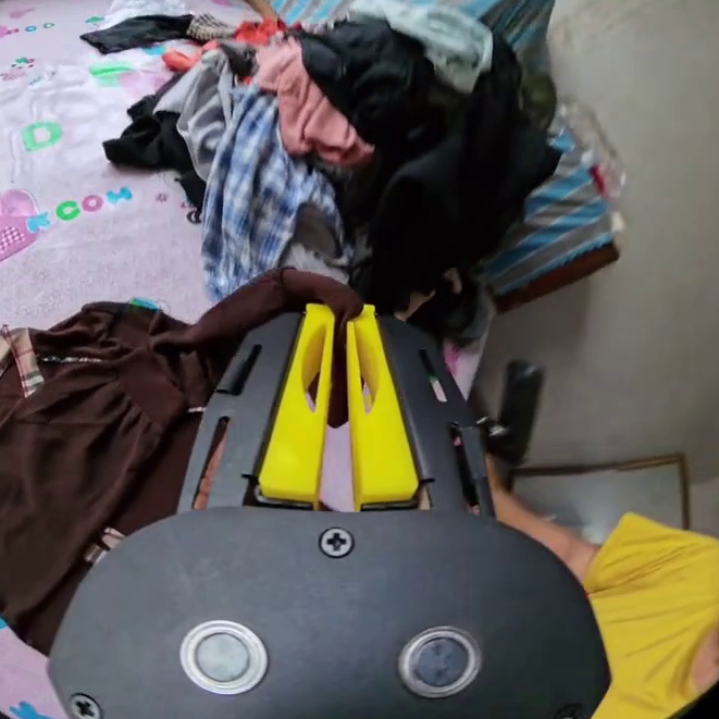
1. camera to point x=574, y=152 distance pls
33.9 inches.
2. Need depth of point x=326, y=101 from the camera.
17.7 inches.
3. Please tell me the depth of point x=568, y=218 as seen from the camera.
41.0 inches.
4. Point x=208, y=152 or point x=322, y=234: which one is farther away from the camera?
Point x=322, y=234.
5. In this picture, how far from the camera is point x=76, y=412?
12.0 inches.
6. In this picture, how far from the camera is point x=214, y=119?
16.7 inches.
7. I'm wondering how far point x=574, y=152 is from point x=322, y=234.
44.4 inches.
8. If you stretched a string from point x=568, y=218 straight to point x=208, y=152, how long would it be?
53.0 inches.
